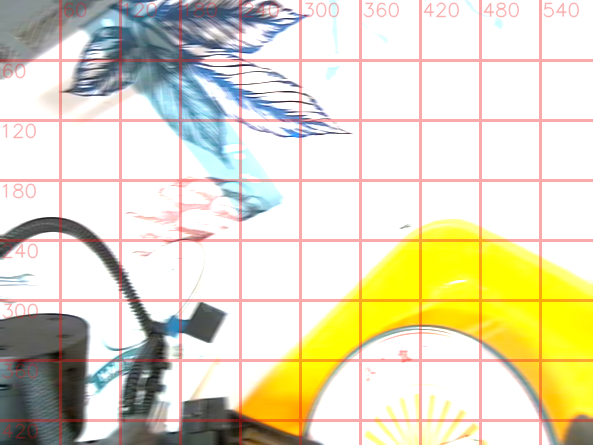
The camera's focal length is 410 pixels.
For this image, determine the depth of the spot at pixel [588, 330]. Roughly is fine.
Around 269 millimetres.
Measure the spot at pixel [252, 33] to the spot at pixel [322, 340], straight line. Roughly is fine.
359 millimetres
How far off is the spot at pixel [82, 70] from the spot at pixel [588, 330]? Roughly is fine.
That's roughly 618 millimetres.
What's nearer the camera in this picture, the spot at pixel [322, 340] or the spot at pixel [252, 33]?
The spot at pixel [322, 340], it seems.
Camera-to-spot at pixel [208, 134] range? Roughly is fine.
614 millimetres from the camera.
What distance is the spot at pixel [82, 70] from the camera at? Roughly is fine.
569 millimetres from the camera.
